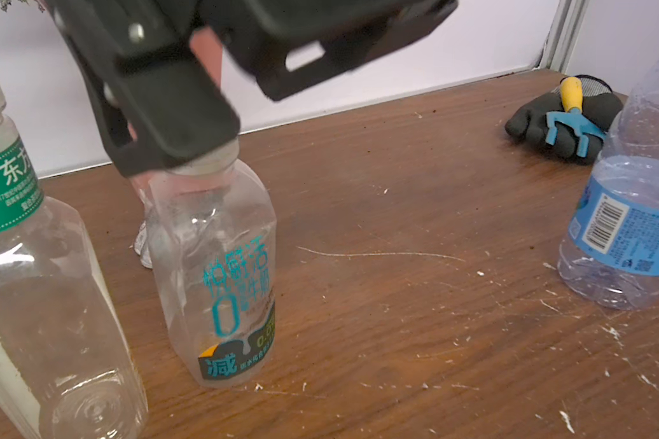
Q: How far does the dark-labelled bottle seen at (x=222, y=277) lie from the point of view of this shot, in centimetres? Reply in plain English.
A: The dark-labelled bottle seen at (x=222, y=277) lies at roughly 23.3 centimetres from the camera.
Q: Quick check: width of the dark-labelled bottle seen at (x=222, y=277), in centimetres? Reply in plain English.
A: The span of the dark-labelled bottle seen at (x=222, y=277) from edge to edge is 6.9 centimetres.
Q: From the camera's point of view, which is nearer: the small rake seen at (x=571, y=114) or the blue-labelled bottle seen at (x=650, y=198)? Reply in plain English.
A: In this photo, of the small rake seen at (x=571, y=114) and the blue-labelled bottle seen at (x=650, y=198), the one closer to the camera is the blue-labelled bottle.
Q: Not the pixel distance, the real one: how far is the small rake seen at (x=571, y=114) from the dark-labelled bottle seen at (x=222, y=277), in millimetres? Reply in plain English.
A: In the real scene, the small rake seen at (x=571, y=114) and the dark-labelled bottle seen at (x=222, y=277) are separated by 487 millimetres, point to point.
